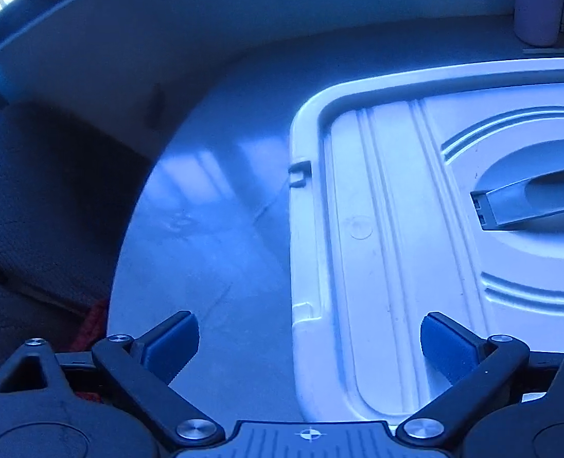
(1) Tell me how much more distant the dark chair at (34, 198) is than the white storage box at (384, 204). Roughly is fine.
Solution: 48 cm farther.
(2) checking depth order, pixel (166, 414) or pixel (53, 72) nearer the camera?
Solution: Pixel (166, 414) is in front.
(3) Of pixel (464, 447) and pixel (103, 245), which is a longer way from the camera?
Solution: Probably pixel (103, 245).
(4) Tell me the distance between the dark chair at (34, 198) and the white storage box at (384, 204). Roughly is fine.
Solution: Looks like 74 cm.
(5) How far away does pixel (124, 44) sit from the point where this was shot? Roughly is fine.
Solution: The camera is 66 cm from pixel (124, 44).
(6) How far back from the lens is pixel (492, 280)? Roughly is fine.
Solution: Roughly 15 cm from the viewpoint.
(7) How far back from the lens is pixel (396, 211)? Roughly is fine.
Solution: The depth is 19 cm.
